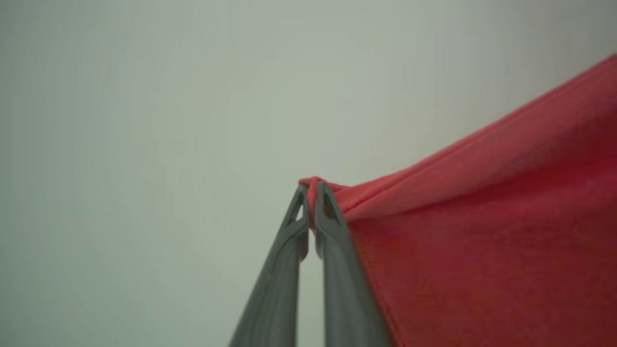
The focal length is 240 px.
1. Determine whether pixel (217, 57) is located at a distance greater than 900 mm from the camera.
Nope
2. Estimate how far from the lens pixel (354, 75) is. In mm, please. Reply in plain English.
369 mm, roughly.
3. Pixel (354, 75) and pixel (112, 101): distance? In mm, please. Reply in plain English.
385 mm or so.
